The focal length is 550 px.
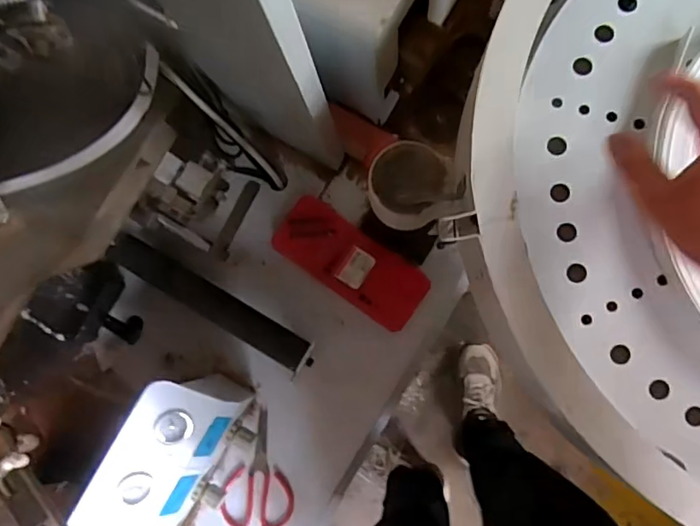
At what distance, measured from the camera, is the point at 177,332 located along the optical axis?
0.836 metres

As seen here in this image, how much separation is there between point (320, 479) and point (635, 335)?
0.511m

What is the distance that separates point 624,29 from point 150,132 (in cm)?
46.3

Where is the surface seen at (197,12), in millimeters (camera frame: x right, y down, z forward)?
(-171, -280, 612)

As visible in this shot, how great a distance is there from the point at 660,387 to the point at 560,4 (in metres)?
0.359

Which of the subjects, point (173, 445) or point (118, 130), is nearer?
point (118, 130)

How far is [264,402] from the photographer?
0.817m

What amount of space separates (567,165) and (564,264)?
0.091 metres

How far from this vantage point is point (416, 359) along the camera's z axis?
0.825 meters

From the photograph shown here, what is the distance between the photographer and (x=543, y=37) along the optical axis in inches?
20.05

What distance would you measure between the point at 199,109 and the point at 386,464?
0.894 meters

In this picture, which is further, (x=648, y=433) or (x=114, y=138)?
(x=114, y=138)

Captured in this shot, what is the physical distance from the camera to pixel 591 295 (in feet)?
1.582

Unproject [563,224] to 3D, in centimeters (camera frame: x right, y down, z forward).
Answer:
(19.2, -3.4, 49.0)

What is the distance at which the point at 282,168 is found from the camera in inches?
32.69

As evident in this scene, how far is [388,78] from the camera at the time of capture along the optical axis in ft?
2.348

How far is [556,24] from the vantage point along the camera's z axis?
20.07 inches

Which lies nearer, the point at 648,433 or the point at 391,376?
the point at 648,433

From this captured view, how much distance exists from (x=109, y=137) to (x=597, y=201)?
0.464 meters

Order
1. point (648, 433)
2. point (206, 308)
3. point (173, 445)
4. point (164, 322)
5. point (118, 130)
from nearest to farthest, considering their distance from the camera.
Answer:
1. point (648, 433)
2. point (118, 130)
3. point (173, 445)
4. point (206, 308)
5. point (164, 322)

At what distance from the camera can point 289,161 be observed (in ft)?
2.728

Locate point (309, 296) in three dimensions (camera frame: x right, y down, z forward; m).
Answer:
(-0.061, 0.050, 0.828)

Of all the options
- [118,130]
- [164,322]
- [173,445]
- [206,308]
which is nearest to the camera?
[118,130]
